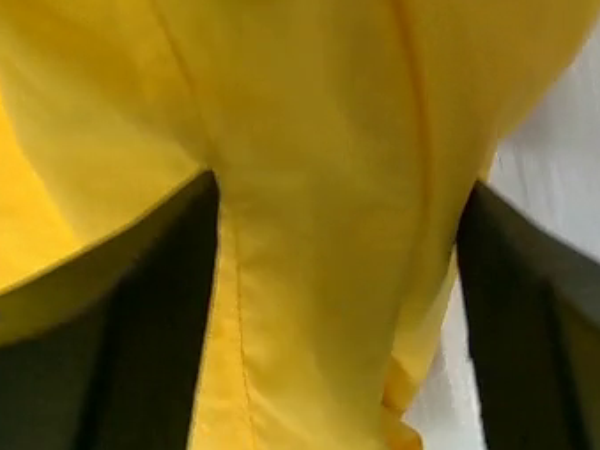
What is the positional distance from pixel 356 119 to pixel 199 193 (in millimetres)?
33

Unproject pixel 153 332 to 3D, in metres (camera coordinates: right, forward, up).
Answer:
(-0.021, 0.103, -0.015)

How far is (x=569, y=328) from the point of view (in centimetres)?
7.9

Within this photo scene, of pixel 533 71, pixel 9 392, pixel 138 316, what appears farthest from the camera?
pixel 533 71

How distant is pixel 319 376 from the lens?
166 mm

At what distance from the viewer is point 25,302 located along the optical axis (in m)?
0.087

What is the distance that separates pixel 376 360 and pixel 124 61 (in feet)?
0.280

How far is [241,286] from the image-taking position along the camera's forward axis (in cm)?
16.5

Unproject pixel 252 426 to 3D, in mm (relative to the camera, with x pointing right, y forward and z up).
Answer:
(-12, 185, -51)

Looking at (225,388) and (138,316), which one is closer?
(138,316)

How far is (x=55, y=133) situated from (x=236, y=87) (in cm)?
4.7

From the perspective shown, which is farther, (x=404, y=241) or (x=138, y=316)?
(x=404, y=241)

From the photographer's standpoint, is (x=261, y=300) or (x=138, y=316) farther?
(x=261, y=300)

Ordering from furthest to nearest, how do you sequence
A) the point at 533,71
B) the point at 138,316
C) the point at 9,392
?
the point at 533,71
the point at 138,316
the point at 9,392

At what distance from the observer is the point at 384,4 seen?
12.6 centimetres

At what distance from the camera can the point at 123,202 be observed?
166 mm

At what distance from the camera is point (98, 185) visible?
165mm

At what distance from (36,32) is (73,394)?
0.094m

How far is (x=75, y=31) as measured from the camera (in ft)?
0.479

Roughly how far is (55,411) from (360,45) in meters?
0.084

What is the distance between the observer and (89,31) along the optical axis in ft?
0.479

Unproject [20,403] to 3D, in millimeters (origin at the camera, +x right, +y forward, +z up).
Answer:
(-27, 69, -17)

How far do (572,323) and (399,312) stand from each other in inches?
2.97
